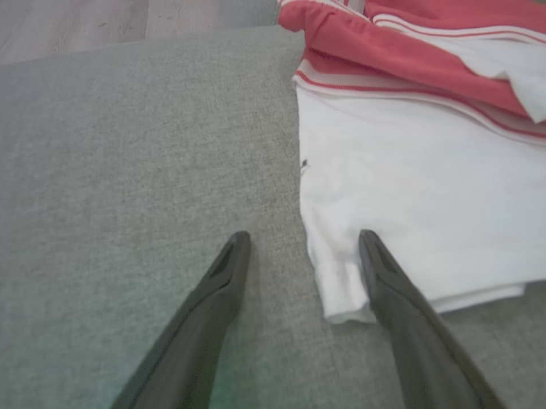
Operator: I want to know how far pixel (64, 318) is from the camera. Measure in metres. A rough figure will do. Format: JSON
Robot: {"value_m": 0.10}
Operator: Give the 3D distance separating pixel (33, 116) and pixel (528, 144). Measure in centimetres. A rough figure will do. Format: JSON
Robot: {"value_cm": 25}
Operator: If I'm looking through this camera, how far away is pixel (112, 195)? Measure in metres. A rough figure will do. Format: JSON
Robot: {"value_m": 0.13}
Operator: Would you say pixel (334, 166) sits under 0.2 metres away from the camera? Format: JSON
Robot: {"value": true}
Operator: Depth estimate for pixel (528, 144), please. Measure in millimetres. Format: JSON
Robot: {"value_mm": 117}
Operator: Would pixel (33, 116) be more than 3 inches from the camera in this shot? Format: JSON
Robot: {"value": true}
